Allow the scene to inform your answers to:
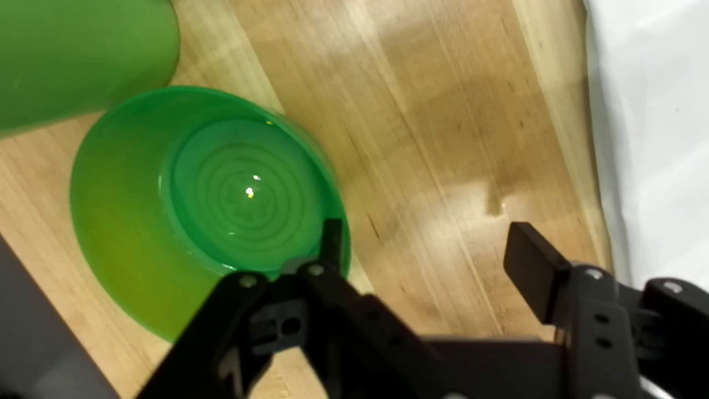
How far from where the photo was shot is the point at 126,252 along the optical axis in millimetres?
197

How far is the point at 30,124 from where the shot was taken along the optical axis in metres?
0.132

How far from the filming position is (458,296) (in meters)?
0.213

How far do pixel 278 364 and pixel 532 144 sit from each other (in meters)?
0.193

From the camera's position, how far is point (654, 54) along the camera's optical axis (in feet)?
0.517

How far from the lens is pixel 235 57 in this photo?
19.1 centimetres

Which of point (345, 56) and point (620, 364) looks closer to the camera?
point (620, 364)

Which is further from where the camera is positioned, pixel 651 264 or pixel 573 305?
pixel 651 264

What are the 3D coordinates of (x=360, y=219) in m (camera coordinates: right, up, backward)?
(0.003, -0.010, -0.209)

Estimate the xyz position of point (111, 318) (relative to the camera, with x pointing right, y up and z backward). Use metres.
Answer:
(-0.157, -0.077, -0.261)

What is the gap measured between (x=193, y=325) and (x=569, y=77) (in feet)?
0.549

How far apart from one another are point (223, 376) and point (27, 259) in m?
0.248

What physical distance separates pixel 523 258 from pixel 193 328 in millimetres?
116

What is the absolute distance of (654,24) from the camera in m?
0.154

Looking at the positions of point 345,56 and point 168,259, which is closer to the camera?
point 345,56

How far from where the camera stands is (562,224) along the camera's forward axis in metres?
0.190

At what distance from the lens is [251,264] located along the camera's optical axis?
0.224 m

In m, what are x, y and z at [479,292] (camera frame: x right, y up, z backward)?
(0.065, -0.048, -0.210)

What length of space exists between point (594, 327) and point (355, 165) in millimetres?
129

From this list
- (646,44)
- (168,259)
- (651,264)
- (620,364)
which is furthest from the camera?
(168,259)

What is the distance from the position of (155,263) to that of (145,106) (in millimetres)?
83

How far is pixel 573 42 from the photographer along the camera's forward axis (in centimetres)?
16.4

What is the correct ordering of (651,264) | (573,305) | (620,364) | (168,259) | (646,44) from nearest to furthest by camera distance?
(620,364) < (573,305) < (646,44) < (651,264) < (168,259)
